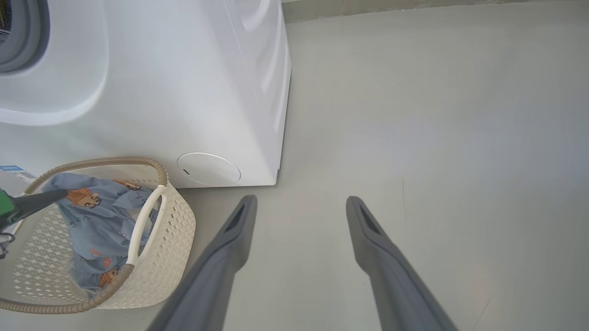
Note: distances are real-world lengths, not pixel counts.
I'm wondering how far point x=225, y=112 is from point x=516, y=315.
=> 0.458m.
For this image, determine the depth of the floor at pixel x=437, y=114.
=> 0.494m.
What's the depth of point x=523, y=265 in this frame?
=> 0.308m.
